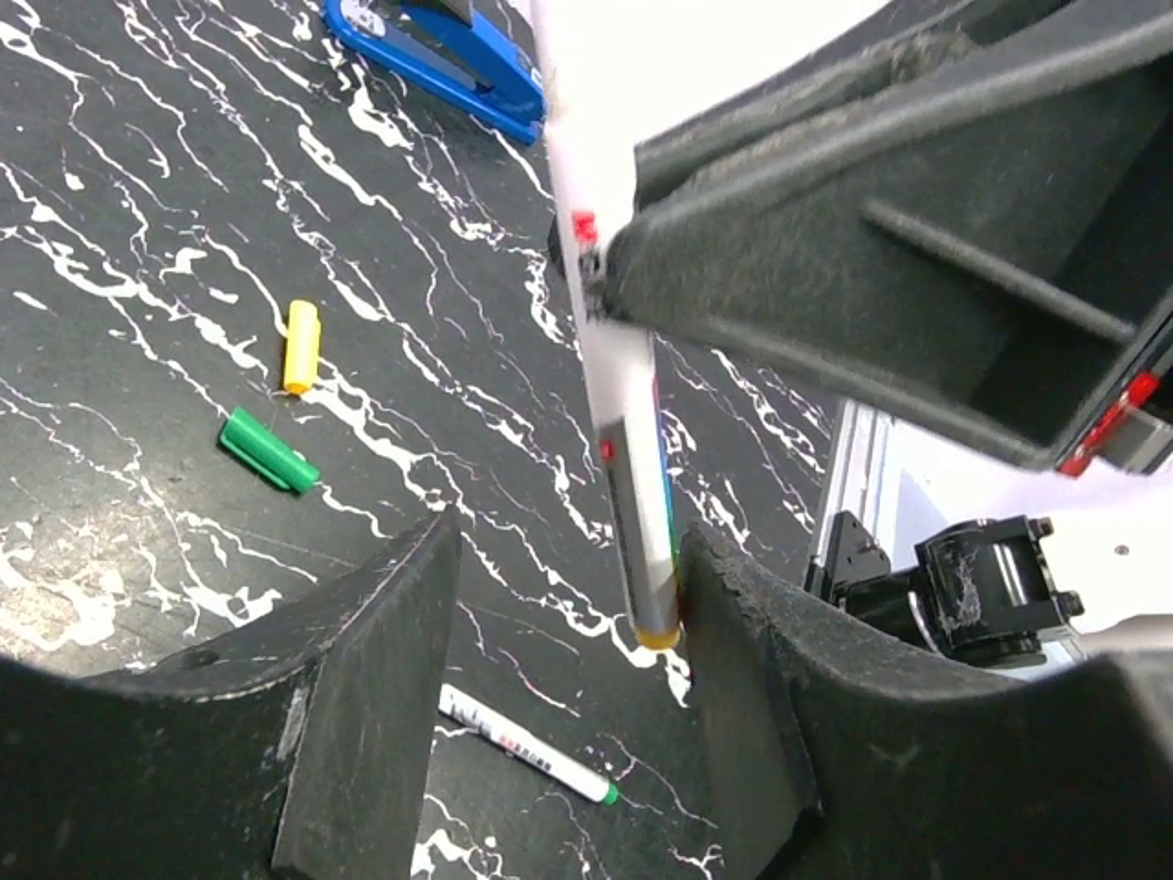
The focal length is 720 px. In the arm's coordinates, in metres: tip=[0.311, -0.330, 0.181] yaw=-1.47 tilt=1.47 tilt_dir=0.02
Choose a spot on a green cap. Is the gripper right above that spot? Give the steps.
Green cap: at (246, 439)
Going straight down, the gripper lands at: (565, 536)
Error right in the image ≈ -0.033 m
Error up in the image ≈ 0.086 m
Image right, in the arm's axes = (cos(yaw), sin(yaw)) = (cos(-1.47), sin(-1.47)) = (0.101, -0.995)
Image up, in the arm's axes = (-sin(yaw), cos(yaw)) = (0.995, 0.101)
Move = error right × image right + error up × image up = -0.033 × (0.101, -0.995) + 0.086 × (0.995, 0.101) = (0.082, 0.042) m
Goal = tip + move = (0.311, -0.330) + (0.082, 0.042) = (0.393, -0.288) m
Distance to move = √(0.082² + 0.042²) = 0.092 m
Lined up (within 0.02 m)? 0.092 ≥ 0.02, so no
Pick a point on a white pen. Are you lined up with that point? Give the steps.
White pen: at (466, 710)
Going straight down, the gripper lands at: (565, 536)
Error right in the image ≈ 0.080 m (as if seen from straight overhead; perspective puts the point's pixel left of the landing spot)
Error up in the image ≈ 0.003 m
Image right, in the arm's axes = (cos(yaw), sin(yaw)) = (cos(-1.47), sin(-1.47)) = (0.101, -0.995)
Image up, in the arm's axes = (-sin(yaw), cos(yaw)) = (0.995, 0.101)
Move = error right × image right + error up × image up = 0.080 × (0.101, -0.995) + 0.003 × (0.995, 0.101) = (0.011, -0.079) m
Goal = tip + move = (0.311, -0.330) + (0.011, -0.079) = (0.322, -0.409) m
Distance to move = √(0.011² + (-0.079)²) = 0.080 m
Lined up (within 0.02 m)? 0.080 ≥ 0.02, so no
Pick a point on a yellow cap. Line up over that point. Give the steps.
Yellow cap: at (303, 340)
Going straight down, the gripper lands at: (565, 536)
Error right in the image ≈ -0.022 m
Error up in the image ≈ 0.141 m
Image right, in the arm's axes = (cos(yaw), sin(yaw)) = (cos(-1.47), sin(-1.47)) = (0.101, -0.995)
Image up, in the arm's axes = (-sin(yaw), cos(yaw)) = (0.995, 0.101)
Move = error right × image right + error up × image up = -0.022 × (0.101, -0.995) + 0.141 × (0.995, 0.101) = (0.138, 0.036) m
Goal = tip + move = (0.311, -0.330) + (0.138, 0.036) = (0.449, -0.294) m
Distance to move = √(0.138² + 0.036²) = 0.143 m
Lined up to begin with (within 0.02 m)? 0.143 ≥ 0.02, so no
